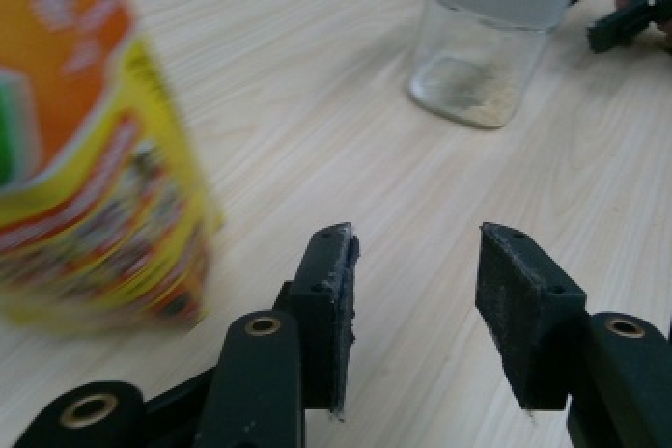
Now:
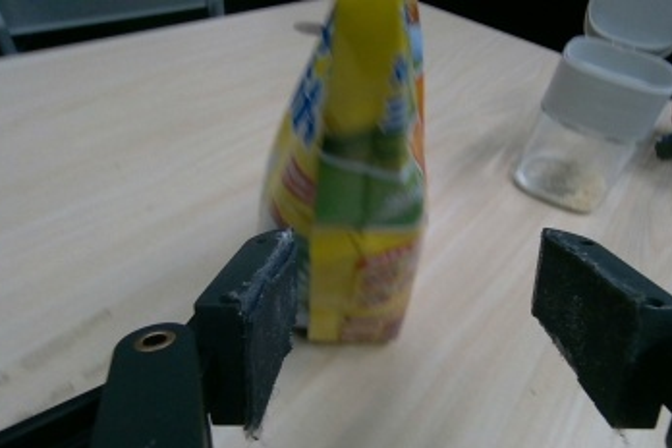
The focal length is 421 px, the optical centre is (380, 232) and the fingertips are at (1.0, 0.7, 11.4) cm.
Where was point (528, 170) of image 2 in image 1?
[426, 78]
